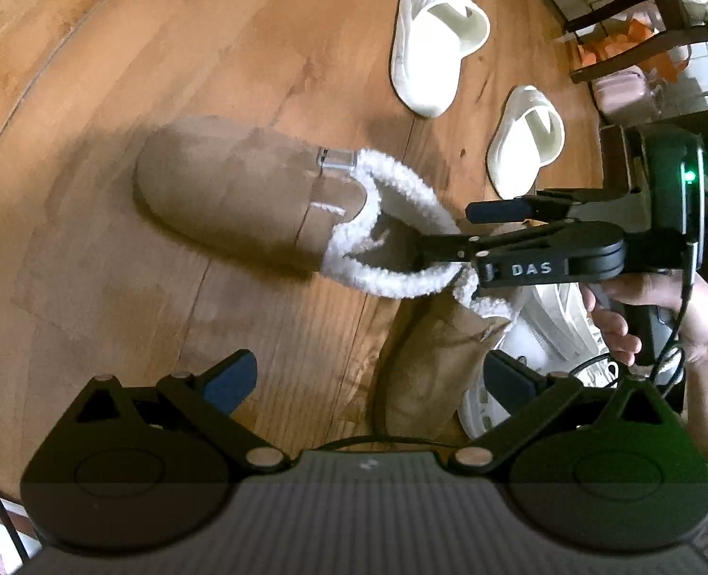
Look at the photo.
The surface at (253, 191) has a depth from the camera of 20.3 cm.
The nearer to the camera, of the surface at (95, 446) and the surface at (429, 67), is the surface at (95, 446).
The camera depth at the surface at (422, 97) is 34.3 cm.
In this image, the depth of the surface at (634, 335) is roughly 18.4 cm.
